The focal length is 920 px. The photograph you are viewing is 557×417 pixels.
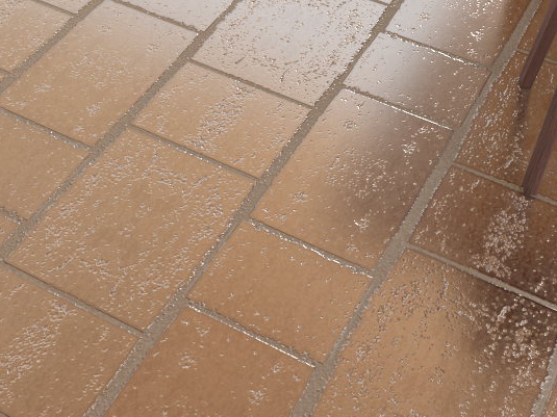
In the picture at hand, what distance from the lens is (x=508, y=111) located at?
2544mm

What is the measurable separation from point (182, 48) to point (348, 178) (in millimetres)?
683

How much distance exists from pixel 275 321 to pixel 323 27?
1038 millimetres

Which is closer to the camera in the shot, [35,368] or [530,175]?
[35,368]

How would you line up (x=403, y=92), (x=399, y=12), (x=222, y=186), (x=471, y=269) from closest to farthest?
1. (x=471, y=269)
2. (x=222, y=186)
3. (x=403, y=92)
4. (x=399, y=12)

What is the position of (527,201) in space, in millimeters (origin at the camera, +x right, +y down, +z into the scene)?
(633, -19, 2346)

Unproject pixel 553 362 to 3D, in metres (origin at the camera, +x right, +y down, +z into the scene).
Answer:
(0.61, 0.34, 2.06)

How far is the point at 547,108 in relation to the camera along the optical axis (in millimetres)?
2553

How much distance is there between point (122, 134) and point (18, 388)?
2.48 ft

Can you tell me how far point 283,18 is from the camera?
9.15ft

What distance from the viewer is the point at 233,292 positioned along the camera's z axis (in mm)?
2171

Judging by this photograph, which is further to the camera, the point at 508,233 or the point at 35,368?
the point at 508,233

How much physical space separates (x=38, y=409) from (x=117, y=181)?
633 mm

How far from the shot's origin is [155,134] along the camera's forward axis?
2.48 meters

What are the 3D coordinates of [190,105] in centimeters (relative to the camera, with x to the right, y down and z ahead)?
(-25, -29, 255)

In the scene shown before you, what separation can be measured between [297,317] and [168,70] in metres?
0.90

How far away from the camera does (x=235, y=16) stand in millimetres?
2794

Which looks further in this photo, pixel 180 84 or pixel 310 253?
pixel 180 84

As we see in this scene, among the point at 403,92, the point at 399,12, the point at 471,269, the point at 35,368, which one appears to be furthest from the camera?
the point at 399,12

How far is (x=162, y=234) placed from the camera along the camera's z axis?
2.27 metres

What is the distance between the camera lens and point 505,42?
2.73m

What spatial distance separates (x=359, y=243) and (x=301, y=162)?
296 millimetres

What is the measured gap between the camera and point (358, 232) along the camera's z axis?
228 cm
